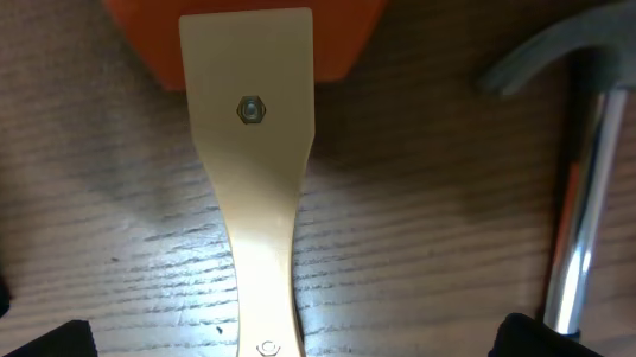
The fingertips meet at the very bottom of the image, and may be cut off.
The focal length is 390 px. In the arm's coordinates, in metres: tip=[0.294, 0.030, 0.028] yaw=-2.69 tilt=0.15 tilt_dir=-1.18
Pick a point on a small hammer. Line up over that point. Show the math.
Small hammer: at (611, 30)
Going straight down, the gripper lands at: (270, 297)
Offset right in the image ≈ 0.089 m
Offset up in the image ≈ 0.078 m
Image right, in the arm's axes = (cos(yaw), sin(yaw)) = (cos(-2.69), sin(-2.69)) = (-0.900, -0.436)
Image up, in the arm's axes = (-sin(yaw), cos(yaw)) = (0.436, -0.900)
Move = offset right * image right + offset up * image up = 0.089 * (-0.900, -0.436) + 0.078 * (0.436, -0.900) = (-0.046, -0.109) m
Target = tip + move = (0.294, 0.030) + (-0.046, -0.109) = (0.248, -0.079) m
Distance to move = sqrt((-0.046)^2 + (-0.109)^2) = 0.118 m
Lined up before moving (within 0.02 m)? 0.118 >= 0.02, so no
